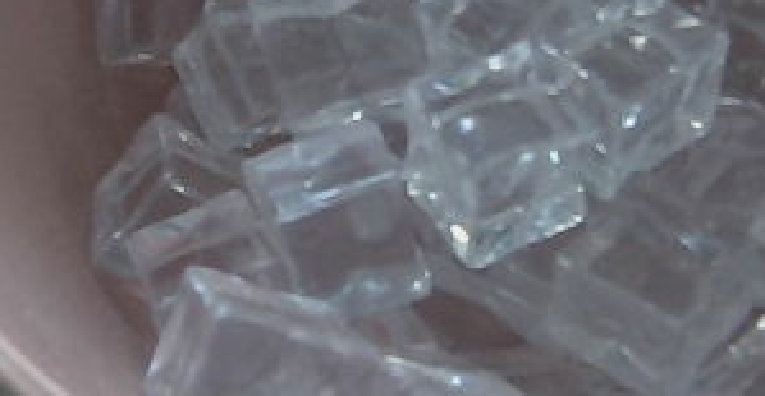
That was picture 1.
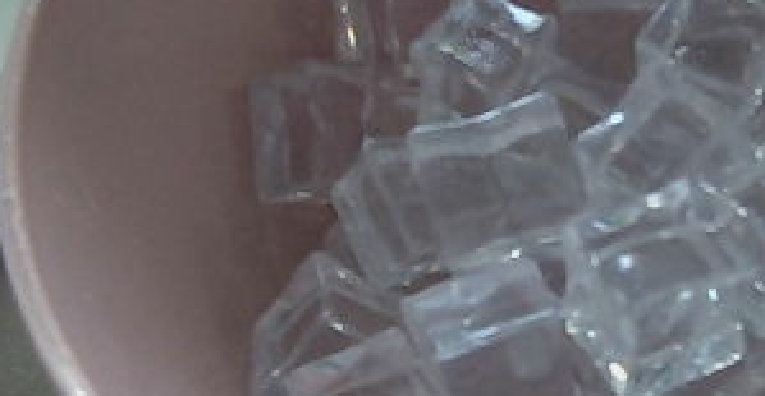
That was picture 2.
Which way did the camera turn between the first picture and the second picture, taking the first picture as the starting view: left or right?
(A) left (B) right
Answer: (A)
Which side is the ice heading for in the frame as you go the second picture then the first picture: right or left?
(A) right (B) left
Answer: (B)
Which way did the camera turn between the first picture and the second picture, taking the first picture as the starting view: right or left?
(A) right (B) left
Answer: (B)
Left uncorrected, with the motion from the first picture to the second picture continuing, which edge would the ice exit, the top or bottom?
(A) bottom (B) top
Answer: (A)
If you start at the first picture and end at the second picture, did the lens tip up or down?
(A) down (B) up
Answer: (B)
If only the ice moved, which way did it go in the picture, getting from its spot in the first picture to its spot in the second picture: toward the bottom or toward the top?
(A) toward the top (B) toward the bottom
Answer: (B)
